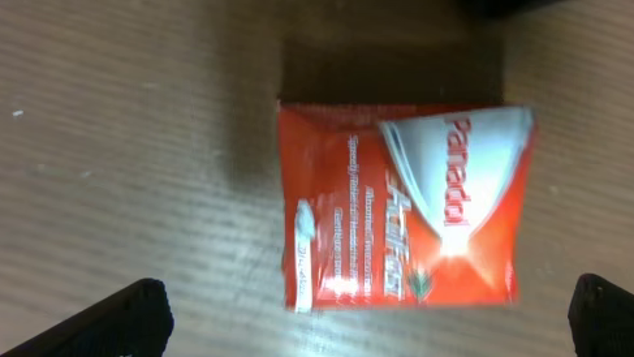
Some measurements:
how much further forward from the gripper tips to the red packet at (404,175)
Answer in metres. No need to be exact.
0.05m ahead.
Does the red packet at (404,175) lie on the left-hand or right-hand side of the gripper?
That's right.
